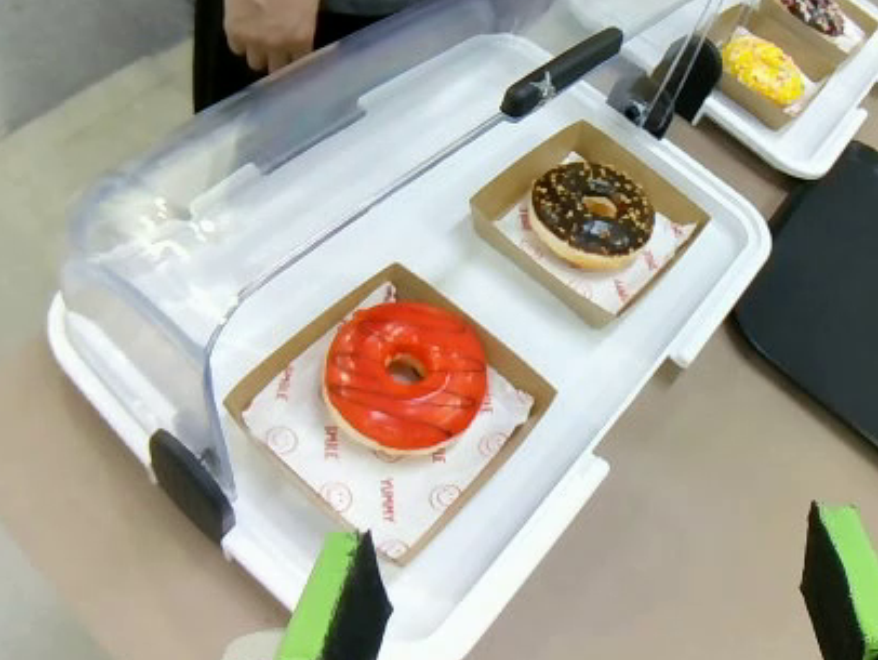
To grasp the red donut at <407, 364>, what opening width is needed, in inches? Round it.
4 inches.
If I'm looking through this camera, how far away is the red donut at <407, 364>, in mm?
442 millimetres.
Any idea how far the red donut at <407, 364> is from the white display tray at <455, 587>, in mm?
128 millimetres.
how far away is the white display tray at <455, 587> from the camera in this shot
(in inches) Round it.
16 inches.
